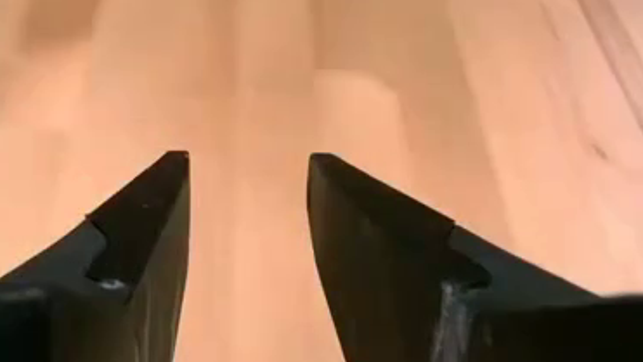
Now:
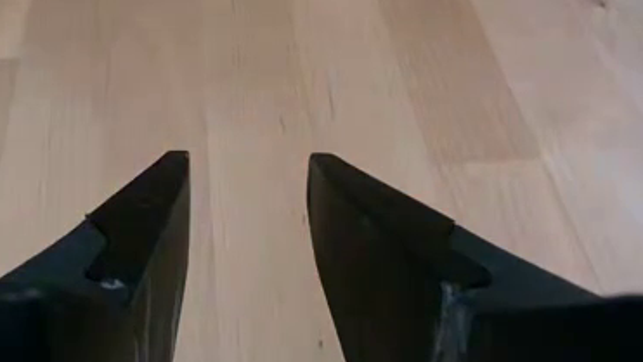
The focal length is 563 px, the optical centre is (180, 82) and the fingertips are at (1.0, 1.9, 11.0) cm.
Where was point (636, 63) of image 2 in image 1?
[630, 222]
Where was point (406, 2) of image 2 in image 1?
[428, 131]
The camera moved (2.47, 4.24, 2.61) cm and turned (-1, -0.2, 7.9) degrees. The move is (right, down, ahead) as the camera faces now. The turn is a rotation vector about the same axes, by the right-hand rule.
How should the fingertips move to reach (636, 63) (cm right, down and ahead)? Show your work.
Match in image 1: (630, 222)
Lens distortion: small
Without the rotation = (630, 222) rotated by (1, 0.2, -7.9) degrees = (646, 149)
Disparity in y = 149 - 63 = 86 px
Pixels from centre = 149 - 82 = 67 px
Depth = (focal length · move down - pixels from centre · move ahead) / disparity = (563 · 4.24 - 67 · 2.61) / 86 = (2387.12 - 174.87) / 86 = 2212.25 / 86 = 25.7 cm
Right of the camera ≈ 21.1 cm
Down from the camera ≈ -0.9 cm
From the fingertips = (right, down, depth) - fingertips = (21.1, -0.9, 25.7) - (1.0, 1.9, 11.0) = (20.1, -2.8, 14.7) cm
Would closing now pinch that exact spot? no
